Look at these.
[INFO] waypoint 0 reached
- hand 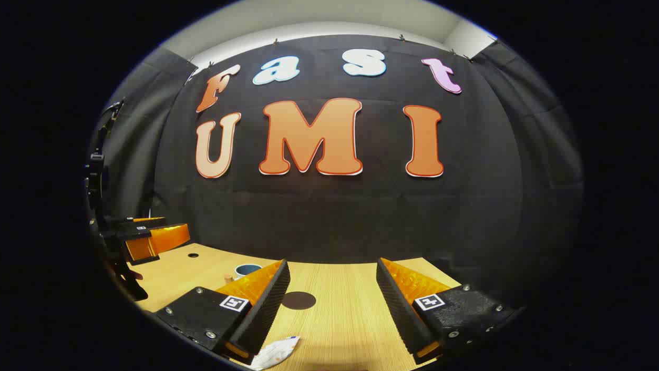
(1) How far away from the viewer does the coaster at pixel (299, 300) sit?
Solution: 0.325 m
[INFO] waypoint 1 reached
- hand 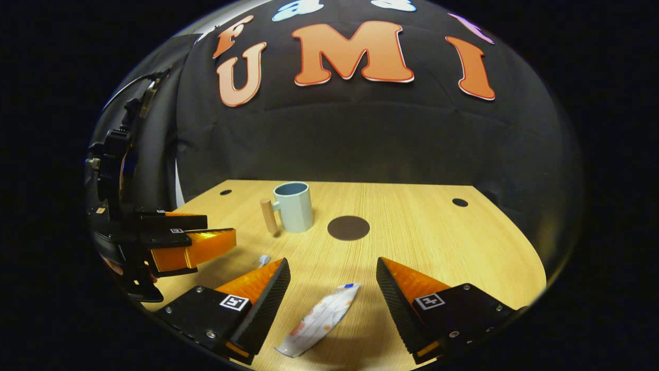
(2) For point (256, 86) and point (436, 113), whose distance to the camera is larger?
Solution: point (256, 86)
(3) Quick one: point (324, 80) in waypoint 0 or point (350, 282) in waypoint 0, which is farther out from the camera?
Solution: point (324, 80) in waypoint 0
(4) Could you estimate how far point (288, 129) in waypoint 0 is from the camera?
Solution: 0.531 m
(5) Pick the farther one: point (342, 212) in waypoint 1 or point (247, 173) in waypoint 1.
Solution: point (247, 173) in waypoint 1
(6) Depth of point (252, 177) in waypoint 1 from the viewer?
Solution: 0.664 m
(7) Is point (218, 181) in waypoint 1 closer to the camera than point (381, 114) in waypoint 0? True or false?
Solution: false
